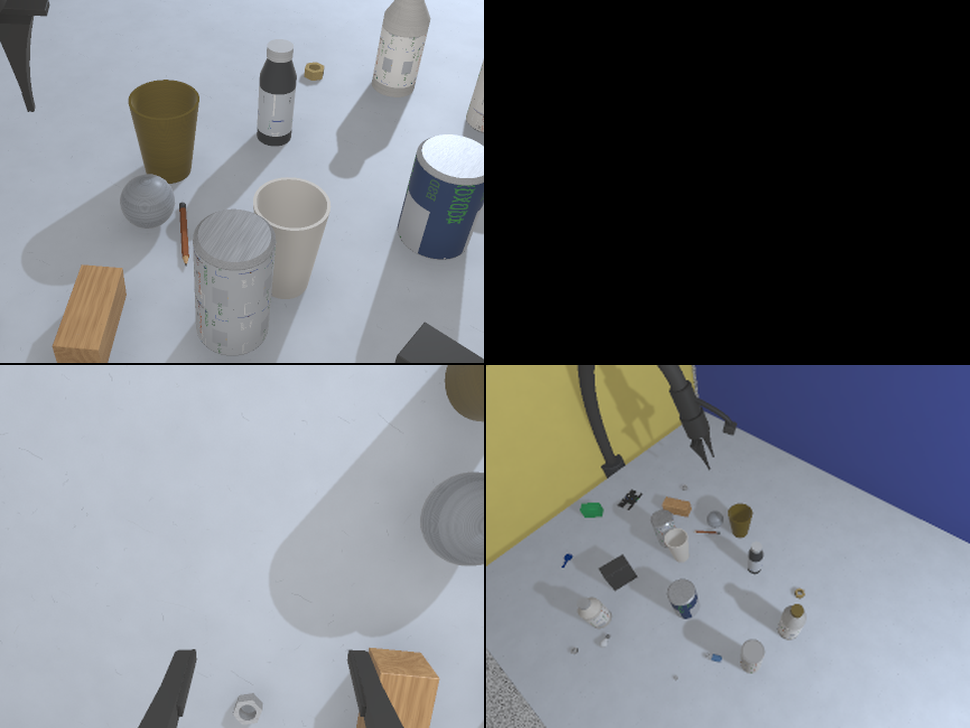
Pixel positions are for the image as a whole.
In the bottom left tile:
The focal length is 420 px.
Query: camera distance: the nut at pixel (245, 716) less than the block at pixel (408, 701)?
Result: no
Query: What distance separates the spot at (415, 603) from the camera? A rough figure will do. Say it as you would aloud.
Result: eleven inches
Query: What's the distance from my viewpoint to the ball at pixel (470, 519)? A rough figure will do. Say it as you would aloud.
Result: nine inches
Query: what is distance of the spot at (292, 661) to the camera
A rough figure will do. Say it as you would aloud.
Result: twelve inches
